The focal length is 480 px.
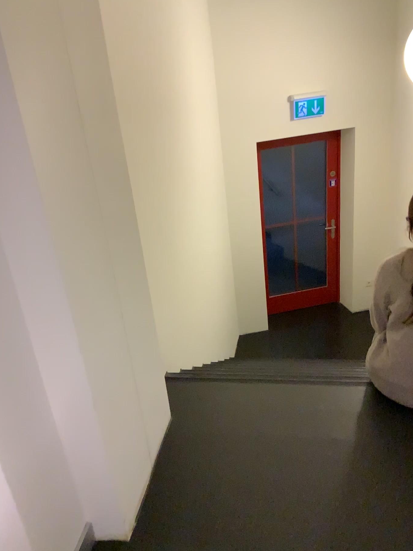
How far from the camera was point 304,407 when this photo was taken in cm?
203

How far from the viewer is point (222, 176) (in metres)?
4.62

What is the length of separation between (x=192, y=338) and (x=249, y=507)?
1619 millimetres

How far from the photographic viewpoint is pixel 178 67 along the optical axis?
3098 millimetres

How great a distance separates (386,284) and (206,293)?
2088 millimetres

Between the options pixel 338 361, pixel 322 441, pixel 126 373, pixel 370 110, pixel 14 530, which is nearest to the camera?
pixel 14 530

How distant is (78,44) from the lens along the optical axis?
1.30m

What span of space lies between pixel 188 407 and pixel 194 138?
2102 mm

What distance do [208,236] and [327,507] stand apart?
2.68 meters

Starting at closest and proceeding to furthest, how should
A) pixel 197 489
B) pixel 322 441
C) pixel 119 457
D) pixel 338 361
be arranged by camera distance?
pixel 119 457 → pixel 197 489 → pixel 322 441 → pixel 338 361

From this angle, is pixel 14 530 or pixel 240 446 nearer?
pixel 14 530

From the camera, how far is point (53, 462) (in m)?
1.33

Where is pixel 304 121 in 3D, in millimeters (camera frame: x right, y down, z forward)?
(950, -1487, 4694)

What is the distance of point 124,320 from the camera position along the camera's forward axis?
158cm

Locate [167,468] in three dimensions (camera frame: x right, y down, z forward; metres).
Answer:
(-0.14, 0.71, 1.77)

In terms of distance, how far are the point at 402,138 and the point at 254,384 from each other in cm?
320

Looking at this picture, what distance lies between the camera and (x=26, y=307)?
122 cm

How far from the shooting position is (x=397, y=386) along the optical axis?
1874mm

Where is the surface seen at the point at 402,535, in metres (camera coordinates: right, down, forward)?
(0.59, 0.78, 1.45)

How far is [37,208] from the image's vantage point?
111cm

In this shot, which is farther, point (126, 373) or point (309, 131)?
point (309, 131)

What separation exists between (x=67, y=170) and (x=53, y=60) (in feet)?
0.84

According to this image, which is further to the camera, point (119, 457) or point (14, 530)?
point (119, 457)
